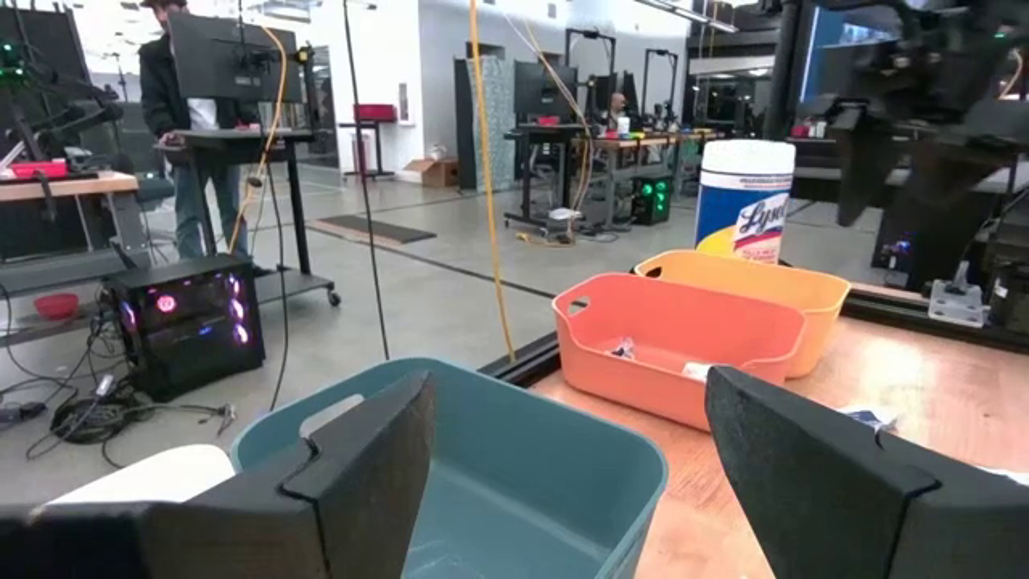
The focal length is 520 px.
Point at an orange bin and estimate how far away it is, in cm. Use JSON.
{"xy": [687, 324], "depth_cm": 53.1}
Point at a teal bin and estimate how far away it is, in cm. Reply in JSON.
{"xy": [544, 488], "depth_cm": 31.6}
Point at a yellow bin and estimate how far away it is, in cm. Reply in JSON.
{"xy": [806, 290], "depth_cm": 56.5}
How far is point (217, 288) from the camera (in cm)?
185.4
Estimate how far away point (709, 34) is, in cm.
459.2
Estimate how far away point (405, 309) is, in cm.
249.0
